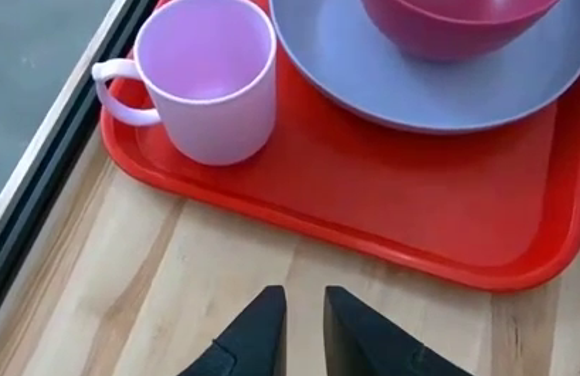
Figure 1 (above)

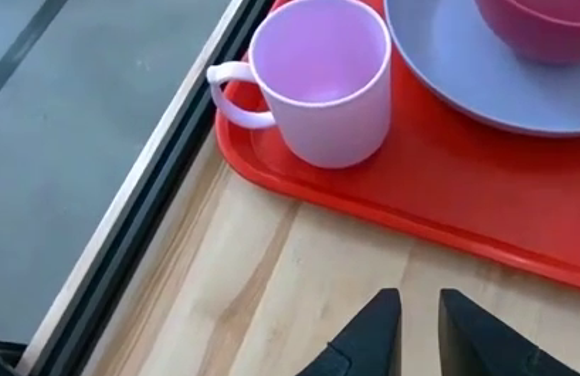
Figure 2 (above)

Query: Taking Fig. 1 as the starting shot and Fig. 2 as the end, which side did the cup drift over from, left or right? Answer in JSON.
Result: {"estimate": "left"}
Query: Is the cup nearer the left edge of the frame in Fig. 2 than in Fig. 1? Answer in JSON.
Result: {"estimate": "no"}
